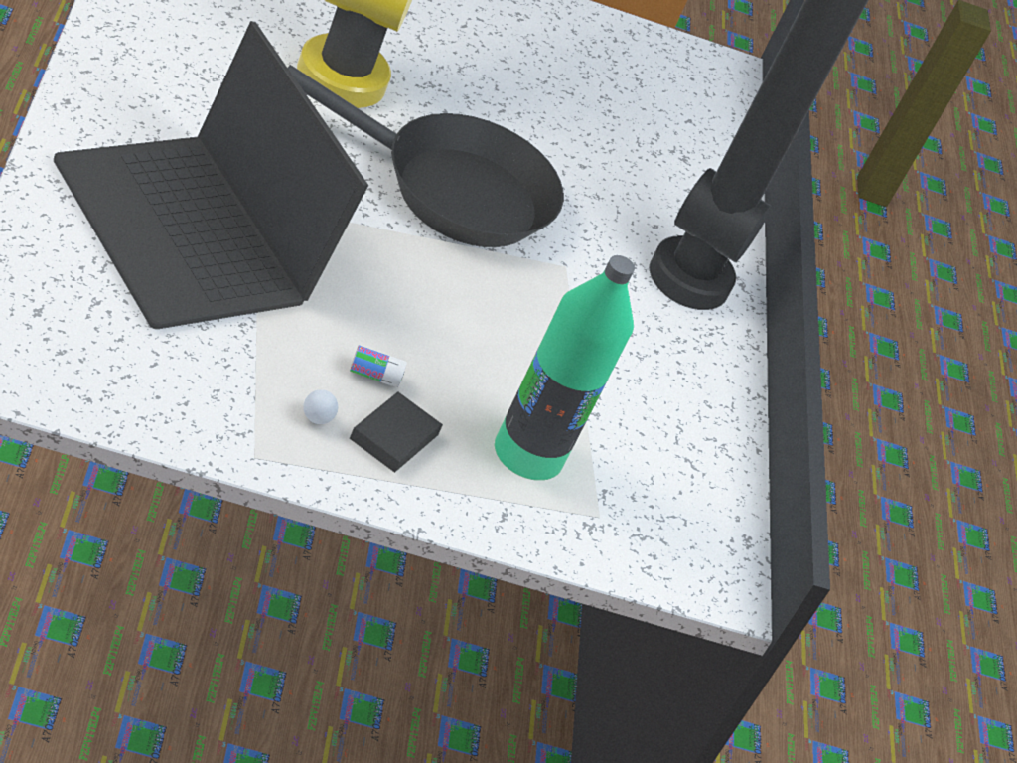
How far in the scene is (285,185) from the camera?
258.4cm

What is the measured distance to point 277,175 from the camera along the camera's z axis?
2595 millimetres

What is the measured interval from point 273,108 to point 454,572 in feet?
3.372

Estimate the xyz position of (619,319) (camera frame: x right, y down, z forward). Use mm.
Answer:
(122, -68, 2349)

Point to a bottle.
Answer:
(567,374)

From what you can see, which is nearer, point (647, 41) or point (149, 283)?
point (149, 283)

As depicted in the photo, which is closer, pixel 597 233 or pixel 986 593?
pixel 597 233

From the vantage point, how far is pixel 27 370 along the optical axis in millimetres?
2362

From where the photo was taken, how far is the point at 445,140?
2.886 m

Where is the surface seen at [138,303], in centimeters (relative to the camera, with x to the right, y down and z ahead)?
(-43.2, -9.1, 248.3)

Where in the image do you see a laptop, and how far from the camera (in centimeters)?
(223, 200), 265.1 centimeters

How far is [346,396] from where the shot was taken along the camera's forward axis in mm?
2497

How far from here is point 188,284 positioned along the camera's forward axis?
252.4cm

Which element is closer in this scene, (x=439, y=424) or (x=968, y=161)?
(x=439, y=424)

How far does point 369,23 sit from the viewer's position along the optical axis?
2821mm

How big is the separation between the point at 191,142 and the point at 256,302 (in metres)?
0.288

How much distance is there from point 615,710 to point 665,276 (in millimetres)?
645

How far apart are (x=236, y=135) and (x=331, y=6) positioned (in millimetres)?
460

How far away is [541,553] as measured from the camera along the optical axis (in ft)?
7.954
